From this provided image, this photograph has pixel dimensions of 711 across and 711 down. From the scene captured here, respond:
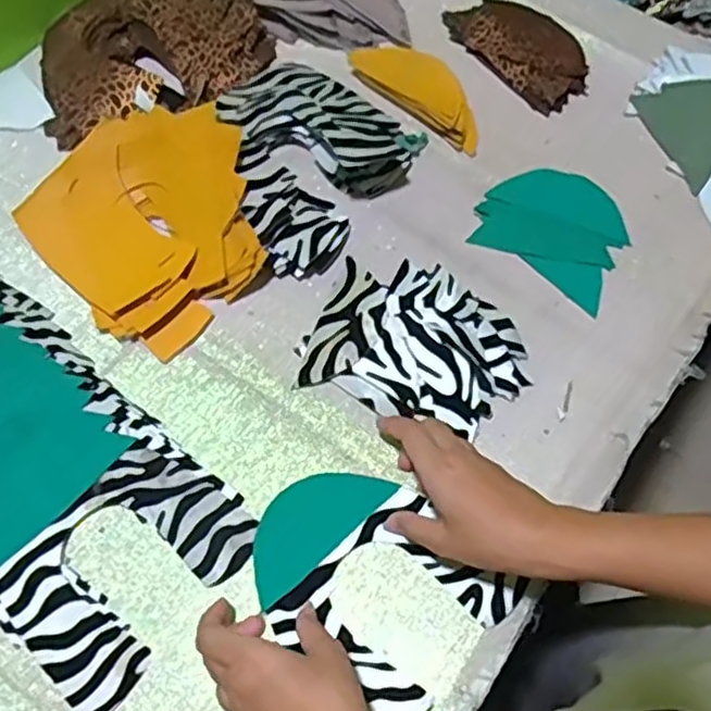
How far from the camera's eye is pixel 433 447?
0.46 m

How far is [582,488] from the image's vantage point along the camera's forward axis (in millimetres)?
524

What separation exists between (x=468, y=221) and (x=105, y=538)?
0.37m

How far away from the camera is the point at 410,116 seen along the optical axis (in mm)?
644

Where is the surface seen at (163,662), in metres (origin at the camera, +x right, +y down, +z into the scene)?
(-0.121, 0.193, 0.465)

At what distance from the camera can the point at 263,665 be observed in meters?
0.40

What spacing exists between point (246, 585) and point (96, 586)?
3.81 inches

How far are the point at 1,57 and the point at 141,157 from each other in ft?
0.67

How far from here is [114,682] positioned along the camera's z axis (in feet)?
1.50

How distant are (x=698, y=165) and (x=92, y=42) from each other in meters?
0.53

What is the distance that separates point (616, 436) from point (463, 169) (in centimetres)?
25.4

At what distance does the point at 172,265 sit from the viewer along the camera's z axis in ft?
1.85

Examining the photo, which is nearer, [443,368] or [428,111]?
[443,368]

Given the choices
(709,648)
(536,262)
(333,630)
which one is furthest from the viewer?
(536,262)

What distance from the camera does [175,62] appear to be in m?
0.66

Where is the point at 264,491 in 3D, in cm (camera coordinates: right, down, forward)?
(-6.3, 9.5, 51.3)

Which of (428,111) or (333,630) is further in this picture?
(428,111)

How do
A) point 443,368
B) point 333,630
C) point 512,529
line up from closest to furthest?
point 512,529 < point 333,630 < point 443,368

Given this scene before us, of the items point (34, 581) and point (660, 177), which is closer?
point (34, 581)

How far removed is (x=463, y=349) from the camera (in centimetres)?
53.8

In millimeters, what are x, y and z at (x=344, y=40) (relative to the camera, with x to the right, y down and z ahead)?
(-10, -285, 669)

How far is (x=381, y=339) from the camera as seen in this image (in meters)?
0.54

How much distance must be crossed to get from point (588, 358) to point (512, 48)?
0.30m
